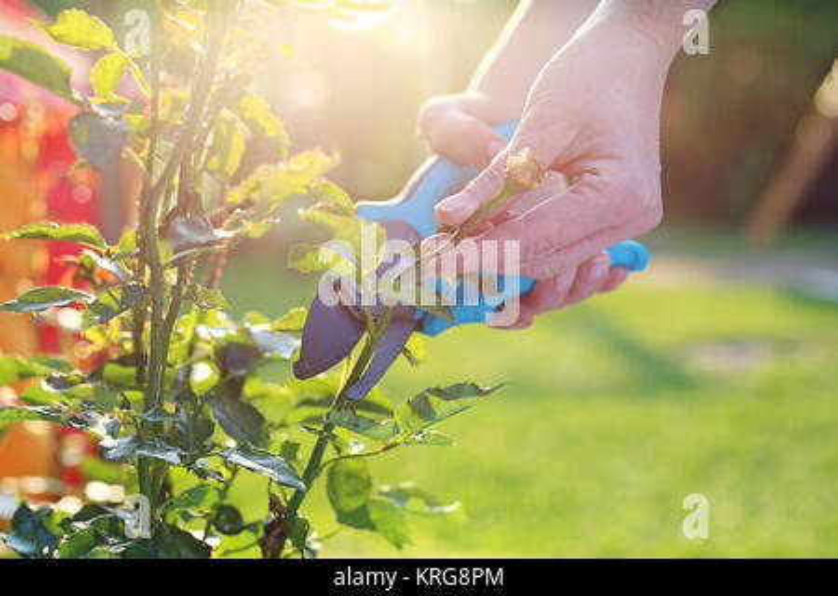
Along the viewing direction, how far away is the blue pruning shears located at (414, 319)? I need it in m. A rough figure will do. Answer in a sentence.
The distance from the camera to the blue pruning shears located at (414, 319) is 0.74 m.
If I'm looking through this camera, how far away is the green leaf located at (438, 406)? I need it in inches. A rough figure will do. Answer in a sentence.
The z-distance from the camera to the green leaf located at (438, 406) is 27 in.
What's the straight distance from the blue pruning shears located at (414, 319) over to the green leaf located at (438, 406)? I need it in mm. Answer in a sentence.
A string stretched from the blue pruning shears located at (414, 319) to the green leaf located at (438, 406) would measure 69 mm.
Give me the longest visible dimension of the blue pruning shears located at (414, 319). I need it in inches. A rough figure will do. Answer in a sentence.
At full length, the blue pruning shears located at (414, 319) measures close to 8 in.
